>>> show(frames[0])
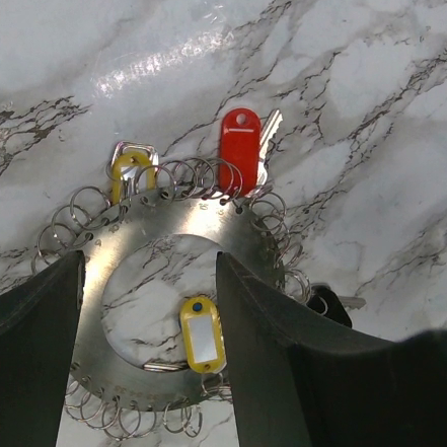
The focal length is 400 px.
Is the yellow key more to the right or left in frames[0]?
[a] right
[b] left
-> b
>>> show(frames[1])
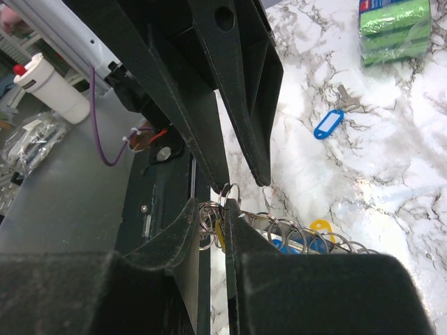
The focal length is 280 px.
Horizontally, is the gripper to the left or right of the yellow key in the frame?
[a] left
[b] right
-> a
